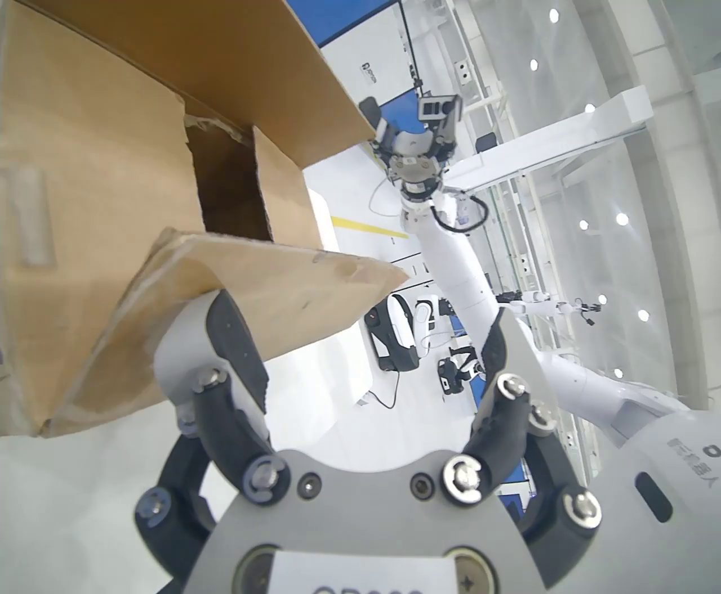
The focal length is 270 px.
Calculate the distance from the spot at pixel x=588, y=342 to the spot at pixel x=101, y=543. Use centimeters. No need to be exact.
It's about 732 cm.

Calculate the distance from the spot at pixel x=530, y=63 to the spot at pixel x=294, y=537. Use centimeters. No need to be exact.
It's about 703 cm.

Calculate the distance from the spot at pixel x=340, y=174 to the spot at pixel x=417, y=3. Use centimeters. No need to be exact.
It's about 389 cm.

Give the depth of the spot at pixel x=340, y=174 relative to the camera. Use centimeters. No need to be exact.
281 cm, roughly.

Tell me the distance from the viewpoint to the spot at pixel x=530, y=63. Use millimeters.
I'd estimate 4622 mm.

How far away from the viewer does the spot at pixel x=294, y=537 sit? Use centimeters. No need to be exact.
Approximately 5 cm.

